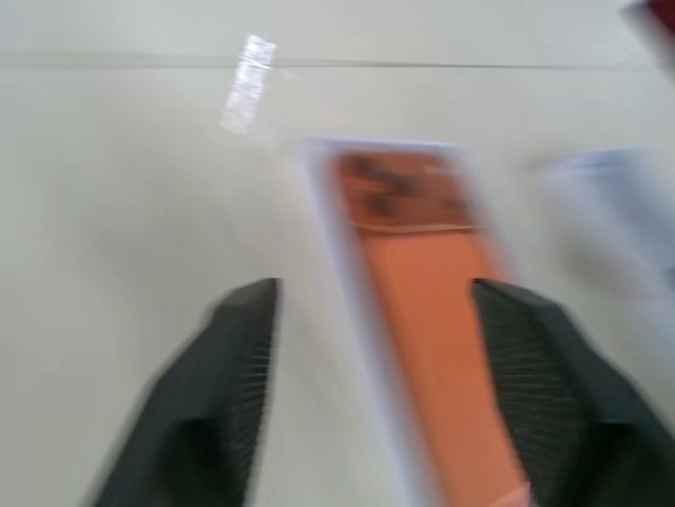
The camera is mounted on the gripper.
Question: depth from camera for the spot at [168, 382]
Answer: 0.065 m

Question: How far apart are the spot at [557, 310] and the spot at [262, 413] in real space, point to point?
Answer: 0.058 m

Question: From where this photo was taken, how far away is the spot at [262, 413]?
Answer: 0.078 m

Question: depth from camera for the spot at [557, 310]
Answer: 0.077 m

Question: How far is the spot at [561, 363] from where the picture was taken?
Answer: 0.065 m

